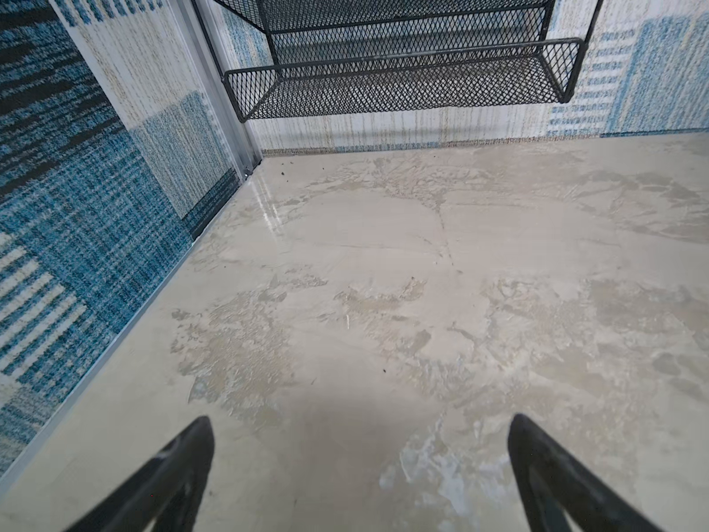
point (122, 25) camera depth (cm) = 30.1
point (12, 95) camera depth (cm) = 23.2
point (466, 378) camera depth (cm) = 18.5
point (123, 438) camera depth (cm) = 19.8
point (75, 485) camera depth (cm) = 18.3
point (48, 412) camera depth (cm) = 23.9
